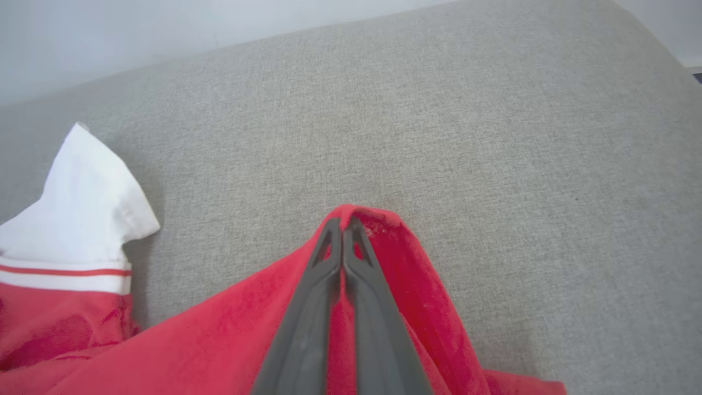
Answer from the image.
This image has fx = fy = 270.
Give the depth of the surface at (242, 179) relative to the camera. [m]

The camera is 0.185 metres from the surface at (242, 179).

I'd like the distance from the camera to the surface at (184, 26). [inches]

The camera is 14.8 inches from the surface at (184, 26).

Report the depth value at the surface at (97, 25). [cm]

35.8 centimetres from the camera.

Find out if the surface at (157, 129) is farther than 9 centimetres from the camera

yes

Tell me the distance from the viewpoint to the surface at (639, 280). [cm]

That's 13.9 centimetres.

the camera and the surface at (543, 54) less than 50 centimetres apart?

yes

